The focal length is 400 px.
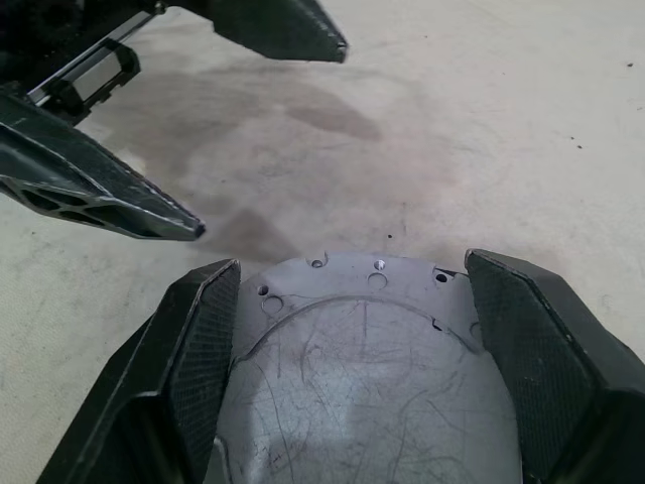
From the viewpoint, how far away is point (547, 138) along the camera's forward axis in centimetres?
16.7

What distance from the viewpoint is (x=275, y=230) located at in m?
0.141

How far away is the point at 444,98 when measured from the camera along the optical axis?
0.611 ft

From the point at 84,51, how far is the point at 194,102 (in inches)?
3.06

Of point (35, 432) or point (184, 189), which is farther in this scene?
point (184, 189)

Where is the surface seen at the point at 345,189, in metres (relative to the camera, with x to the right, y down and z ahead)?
(0.011, -0.020, 0.152)

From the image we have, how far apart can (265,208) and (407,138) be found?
69 mm

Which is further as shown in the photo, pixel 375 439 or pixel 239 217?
pixel 239 217

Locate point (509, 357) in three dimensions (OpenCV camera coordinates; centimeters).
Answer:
(4.0, 2.4, 8.2)

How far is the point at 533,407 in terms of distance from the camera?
71 millimetres

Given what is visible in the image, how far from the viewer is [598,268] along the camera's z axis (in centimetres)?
12.7

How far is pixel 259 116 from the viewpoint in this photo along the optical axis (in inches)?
7.04

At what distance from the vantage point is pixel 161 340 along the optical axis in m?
0.067

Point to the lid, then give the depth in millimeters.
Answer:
(363, 372), 89 millimeters

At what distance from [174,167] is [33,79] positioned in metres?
0.063

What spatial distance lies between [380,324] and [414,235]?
1.99 inches

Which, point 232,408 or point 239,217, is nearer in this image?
point 232,408

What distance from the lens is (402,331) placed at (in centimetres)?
9.6
